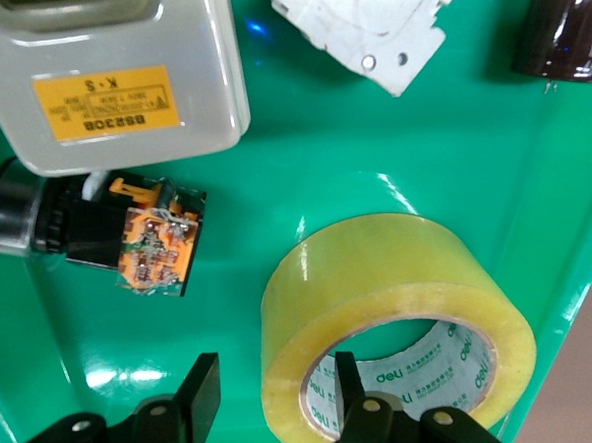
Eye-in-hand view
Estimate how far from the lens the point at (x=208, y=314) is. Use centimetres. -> Estimated at 19 centimetres.
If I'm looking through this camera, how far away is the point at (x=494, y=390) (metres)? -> Depth: 0.16 metres.
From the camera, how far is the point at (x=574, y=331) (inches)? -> 9 inches.
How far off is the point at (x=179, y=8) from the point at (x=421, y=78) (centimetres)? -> I get 9 centimetres.
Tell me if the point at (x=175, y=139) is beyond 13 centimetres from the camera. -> no
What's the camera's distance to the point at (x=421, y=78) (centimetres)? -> The camera is 14 centimetres from the point at (x=421, y=78).
